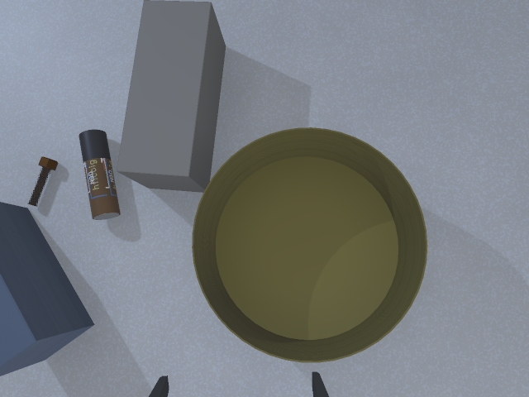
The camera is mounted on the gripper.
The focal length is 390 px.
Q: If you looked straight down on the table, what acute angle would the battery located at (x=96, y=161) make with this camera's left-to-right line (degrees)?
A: 76
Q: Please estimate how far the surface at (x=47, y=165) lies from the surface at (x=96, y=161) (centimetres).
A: 4.6
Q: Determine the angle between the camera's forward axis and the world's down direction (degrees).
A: 11
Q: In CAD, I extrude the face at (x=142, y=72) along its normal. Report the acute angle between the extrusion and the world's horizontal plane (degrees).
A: 90
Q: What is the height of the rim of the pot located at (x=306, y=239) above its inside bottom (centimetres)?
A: 5.8
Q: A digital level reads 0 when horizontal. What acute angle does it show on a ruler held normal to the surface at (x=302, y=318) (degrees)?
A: 90
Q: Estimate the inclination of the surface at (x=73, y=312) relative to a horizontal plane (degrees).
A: 90
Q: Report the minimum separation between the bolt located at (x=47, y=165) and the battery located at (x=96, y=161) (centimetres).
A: 2.5
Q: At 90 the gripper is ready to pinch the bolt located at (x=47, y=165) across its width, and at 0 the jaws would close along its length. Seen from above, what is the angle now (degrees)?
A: 72
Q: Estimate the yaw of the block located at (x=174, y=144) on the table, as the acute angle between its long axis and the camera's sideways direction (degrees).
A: 85
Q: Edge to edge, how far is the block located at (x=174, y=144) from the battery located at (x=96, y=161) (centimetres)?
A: 2.3
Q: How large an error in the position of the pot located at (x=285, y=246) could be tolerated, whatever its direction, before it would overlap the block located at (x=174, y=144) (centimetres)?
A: 1.6
